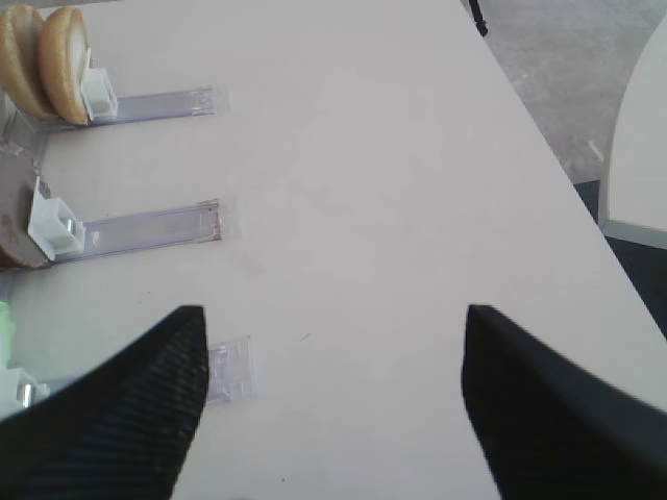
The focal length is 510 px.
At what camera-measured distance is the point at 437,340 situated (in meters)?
0.344

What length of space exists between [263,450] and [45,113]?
1.074ft

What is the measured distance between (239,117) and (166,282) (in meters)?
0.182

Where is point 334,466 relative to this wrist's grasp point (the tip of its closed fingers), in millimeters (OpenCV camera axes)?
(-1, 110, 175)

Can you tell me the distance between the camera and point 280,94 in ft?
1.628

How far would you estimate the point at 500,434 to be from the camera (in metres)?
0.100

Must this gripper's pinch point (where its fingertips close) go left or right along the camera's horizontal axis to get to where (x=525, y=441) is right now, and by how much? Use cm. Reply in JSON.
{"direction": "right", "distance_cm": 3.3}

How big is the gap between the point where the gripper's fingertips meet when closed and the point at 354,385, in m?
0.216

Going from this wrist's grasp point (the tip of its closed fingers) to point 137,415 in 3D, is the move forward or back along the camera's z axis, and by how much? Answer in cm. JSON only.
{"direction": "back", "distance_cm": 3.9}

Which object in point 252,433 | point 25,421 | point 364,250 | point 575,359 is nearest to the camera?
point 25,421

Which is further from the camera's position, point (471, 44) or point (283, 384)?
point (471, 44)

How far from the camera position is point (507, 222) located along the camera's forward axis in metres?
0.403

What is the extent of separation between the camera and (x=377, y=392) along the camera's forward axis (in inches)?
12.70

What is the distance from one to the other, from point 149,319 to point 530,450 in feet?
1.030

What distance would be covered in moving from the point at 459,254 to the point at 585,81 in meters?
1.617

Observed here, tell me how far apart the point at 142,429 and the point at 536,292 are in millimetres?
330

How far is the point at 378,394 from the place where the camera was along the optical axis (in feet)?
1.057

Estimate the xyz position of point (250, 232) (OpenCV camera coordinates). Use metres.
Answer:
(-0.067, -0.001, 0.397)

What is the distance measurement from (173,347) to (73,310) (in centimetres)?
30.3

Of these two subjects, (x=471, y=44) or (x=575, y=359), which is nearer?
(x=575, y=359)

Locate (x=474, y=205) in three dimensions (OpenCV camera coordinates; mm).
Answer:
(112, -23, 413)

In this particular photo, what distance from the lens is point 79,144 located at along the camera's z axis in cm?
45.5

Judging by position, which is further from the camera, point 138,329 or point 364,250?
point 364,250

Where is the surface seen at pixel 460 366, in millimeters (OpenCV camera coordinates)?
(81, 86, 333)

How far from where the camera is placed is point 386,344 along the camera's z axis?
1.121 feet

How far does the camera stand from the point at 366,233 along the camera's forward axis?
15.60 inches

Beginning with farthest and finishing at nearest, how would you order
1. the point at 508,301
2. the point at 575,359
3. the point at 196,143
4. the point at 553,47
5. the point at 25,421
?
1. the point at 553,47
2. the point at 196,143
3. the point at 508,301
4. the point at 575,359
5. the point at 25,421
